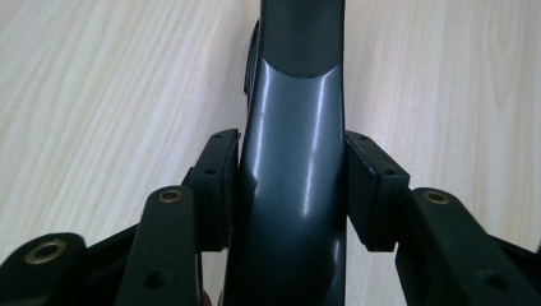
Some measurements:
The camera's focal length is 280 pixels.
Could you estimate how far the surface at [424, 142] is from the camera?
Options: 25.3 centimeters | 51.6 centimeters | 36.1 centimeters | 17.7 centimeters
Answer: 17.7 centimeters
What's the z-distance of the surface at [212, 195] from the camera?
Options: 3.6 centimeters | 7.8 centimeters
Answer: 7.8 centimeters
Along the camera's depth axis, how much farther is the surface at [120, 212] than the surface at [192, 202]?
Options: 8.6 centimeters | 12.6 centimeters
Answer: 8.6 centimeters
